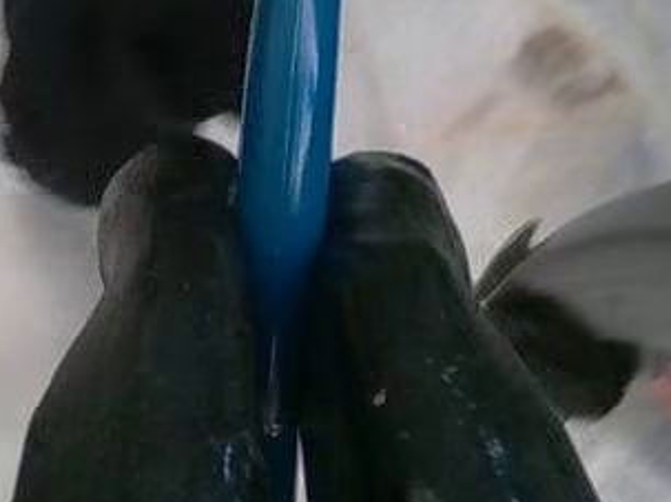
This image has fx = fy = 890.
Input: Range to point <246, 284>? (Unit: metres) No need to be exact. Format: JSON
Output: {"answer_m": 0.08}
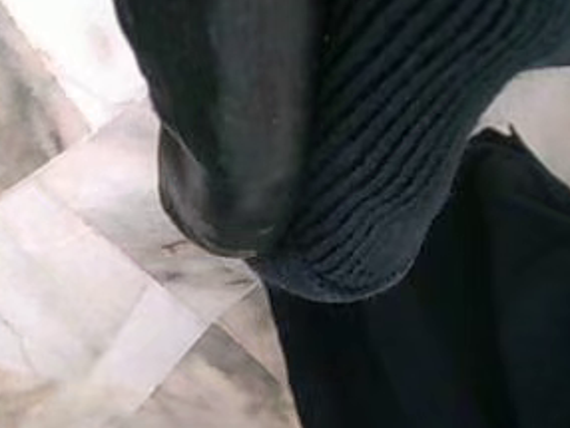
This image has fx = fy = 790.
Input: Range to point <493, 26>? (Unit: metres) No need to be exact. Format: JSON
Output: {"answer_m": 0.08}
